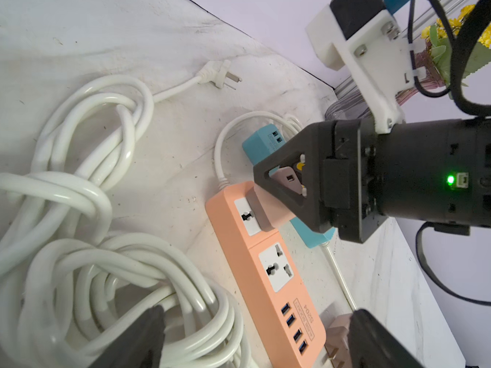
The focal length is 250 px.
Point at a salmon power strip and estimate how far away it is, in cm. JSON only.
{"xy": [264, 267], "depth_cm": 21.8}
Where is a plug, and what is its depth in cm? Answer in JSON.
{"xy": [269, 203], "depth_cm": 22.2}
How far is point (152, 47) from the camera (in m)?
0.282
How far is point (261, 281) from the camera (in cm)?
21.3
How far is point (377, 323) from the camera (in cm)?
8.3
